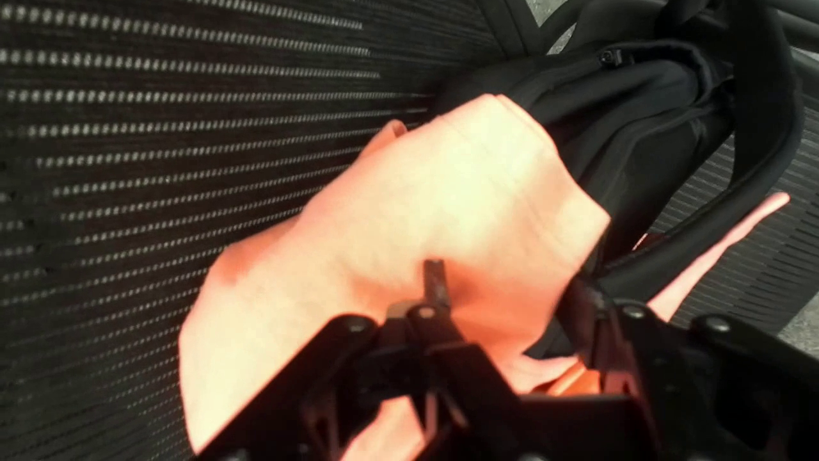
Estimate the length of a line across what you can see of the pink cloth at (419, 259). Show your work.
Real size ≈ 15.4 cm
Edges: (196, 300), (607, 225)
Size in pixels = √((607 - 196)² + (300 - 225)²) = 418 px
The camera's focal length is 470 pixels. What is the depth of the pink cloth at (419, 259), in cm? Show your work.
Distance from the camera = focal length · real size / size in pixels = 470 · 15.4 / 418 = 17.3 cm
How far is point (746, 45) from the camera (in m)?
0.370
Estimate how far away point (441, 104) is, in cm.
23.0
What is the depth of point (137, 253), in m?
0.163
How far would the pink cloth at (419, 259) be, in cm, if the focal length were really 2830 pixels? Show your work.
Distance from the camera = focal length · real size / size in pixels = 2830 · 15.4 / 418 = 104.3 cm
